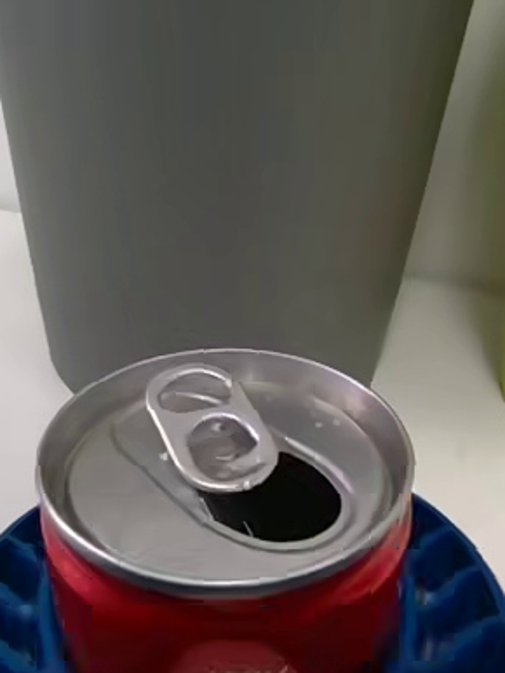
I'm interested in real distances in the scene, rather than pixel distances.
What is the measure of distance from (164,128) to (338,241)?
7.3 cm

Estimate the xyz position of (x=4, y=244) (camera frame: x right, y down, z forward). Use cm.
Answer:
(-15.6, -5.8, 41.9)

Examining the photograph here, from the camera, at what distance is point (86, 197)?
22.0 centimetres

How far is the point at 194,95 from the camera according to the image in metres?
0.19

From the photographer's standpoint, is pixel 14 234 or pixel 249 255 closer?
pixel 249 255

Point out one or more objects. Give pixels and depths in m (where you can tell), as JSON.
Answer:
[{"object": "can", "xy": [227, 550]}, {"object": "gray bin", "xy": [232, 27], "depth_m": 0.179}]

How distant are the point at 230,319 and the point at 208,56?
9.1 centimetres

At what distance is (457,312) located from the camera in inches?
14.72

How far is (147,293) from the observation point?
235 millimetres

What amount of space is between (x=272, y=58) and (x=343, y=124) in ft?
0.11

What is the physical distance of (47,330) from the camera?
0.950 feet

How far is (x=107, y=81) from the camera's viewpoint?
193 mm

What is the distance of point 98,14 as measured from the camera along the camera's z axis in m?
0.18

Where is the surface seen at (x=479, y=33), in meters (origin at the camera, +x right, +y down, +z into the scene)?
(0.117, -0.155, 0.340)

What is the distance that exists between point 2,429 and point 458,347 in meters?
0.21

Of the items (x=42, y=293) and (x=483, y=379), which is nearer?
(x=42, y=293)

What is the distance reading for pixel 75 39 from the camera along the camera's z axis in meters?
0.19

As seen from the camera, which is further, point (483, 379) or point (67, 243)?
point (483, 379)
